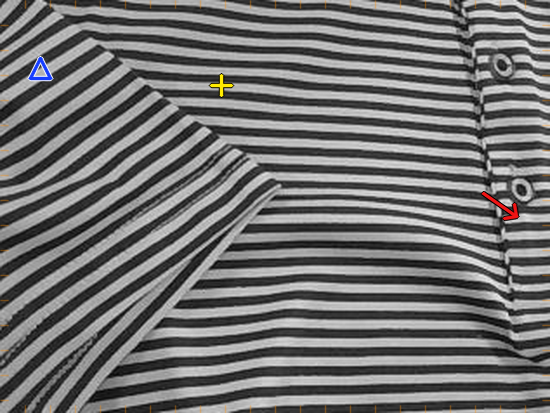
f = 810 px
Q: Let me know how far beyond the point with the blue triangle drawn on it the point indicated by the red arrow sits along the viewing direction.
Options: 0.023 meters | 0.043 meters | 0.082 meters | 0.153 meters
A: 0.043 meters
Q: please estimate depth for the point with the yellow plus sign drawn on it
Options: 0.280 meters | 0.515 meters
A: 0.280 meters
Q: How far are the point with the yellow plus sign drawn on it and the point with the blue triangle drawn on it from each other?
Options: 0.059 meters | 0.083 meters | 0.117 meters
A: 0.059 meters
